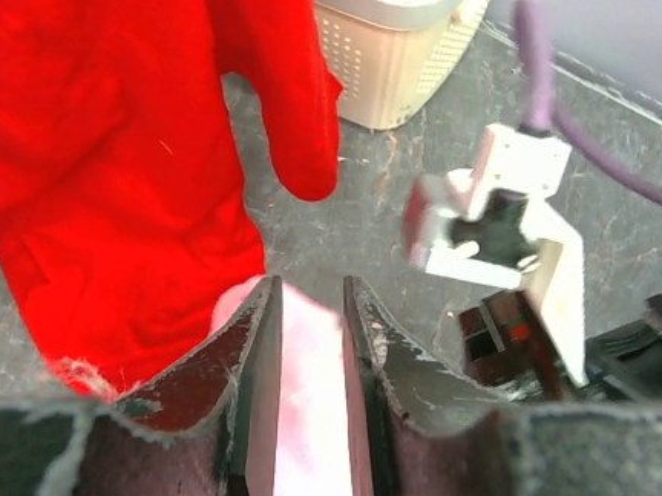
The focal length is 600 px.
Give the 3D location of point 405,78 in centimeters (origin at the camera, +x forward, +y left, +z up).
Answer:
(52.1, -6.6, 15.0)

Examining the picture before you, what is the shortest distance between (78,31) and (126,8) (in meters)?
0.034

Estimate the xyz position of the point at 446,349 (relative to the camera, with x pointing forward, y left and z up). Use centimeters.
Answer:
(52.8, -10.0, -8.8)

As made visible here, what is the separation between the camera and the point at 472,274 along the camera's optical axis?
187mm

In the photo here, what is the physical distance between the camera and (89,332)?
0.514 m

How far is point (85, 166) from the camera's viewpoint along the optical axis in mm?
439

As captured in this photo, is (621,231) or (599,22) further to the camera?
(599,22)

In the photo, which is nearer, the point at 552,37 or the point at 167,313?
the point at 167,313

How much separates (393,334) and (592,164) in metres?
0.564

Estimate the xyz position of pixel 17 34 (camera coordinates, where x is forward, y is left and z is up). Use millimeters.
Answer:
(300, 164, 111)

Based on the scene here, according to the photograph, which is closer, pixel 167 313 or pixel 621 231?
pixel 167 313

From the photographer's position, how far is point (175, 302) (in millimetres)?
527

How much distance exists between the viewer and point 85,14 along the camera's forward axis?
0.988ft

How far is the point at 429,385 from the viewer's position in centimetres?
8.3

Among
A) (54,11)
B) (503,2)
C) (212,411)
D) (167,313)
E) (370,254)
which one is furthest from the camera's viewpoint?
(503,2)

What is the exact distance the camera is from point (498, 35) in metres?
0.661

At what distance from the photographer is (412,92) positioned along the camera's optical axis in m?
0.556

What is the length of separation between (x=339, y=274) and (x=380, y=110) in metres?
0.161

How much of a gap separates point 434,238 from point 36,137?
0.289 m

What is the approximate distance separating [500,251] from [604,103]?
1.734 ft

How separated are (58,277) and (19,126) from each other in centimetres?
19.1

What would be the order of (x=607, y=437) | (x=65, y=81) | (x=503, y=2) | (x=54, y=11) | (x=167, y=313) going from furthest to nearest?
(x=503, y=2)
(x=167, y=313)
(x=65, y=81)
(x=54, y=11)
(x=607, y=437)

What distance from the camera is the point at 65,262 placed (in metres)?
0.519
